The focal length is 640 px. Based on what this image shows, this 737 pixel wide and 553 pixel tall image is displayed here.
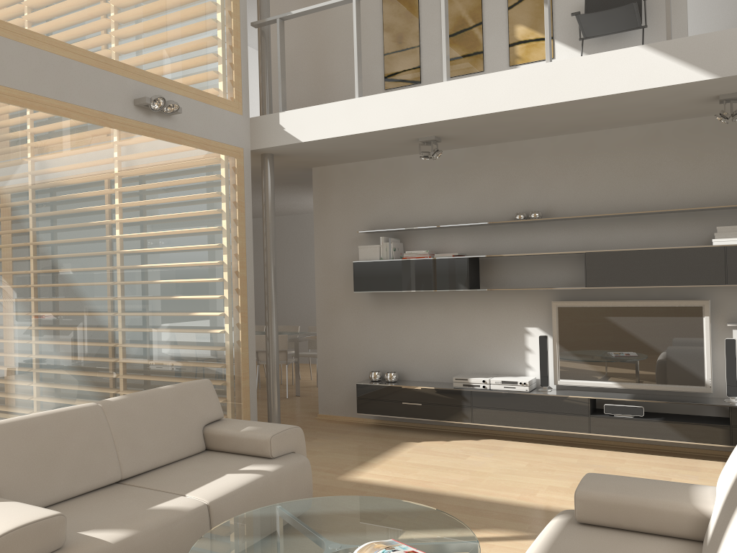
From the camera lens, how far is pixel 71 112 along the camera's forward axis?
14.0ft

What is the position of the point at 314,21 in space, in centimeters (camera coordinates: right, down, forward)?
(-58, -274, 686)

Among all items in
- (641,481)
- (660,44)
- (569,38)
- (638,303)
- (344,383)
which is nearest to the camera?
(641,481)

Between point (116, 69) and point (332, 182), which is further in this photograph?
point (332, 182)

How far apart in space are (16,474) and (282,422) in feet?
12.8

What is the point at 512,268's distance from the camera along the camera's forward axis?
230 inches

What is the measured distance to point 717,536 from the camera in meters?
2.02

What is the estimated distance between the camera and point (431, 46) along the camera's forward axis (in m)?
6.22

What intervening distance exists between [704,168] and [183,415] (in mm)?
4342

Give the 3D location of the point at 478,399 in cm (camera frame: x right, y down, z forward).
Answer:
(98, 110, 570)

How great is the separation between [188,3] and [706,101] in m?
4.10

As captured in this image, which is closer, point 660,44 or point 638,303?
point 660,44

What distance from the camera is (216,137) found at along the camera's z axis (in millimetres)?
5501

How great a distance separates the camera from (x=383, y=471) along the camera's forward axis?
4897mm

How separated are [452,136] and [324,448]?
116 inches

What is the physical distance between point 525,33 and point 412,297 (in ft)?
8.71

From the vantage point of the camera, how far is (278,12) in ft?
23.3

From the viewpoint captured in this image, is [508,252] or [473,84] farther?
[508,252]

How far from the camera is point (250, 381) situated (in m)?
5.81

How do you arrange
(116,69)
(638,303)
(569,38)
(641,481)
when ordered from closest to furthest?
(641,481) < (116,69) < (638,303) < (569,38)

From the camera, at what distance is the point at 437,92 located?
5006mm

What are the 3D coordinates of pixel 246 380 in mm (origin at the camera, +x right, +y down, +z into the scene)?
(-1102, 940, 5766)

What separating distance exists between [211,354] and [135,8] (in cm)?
276
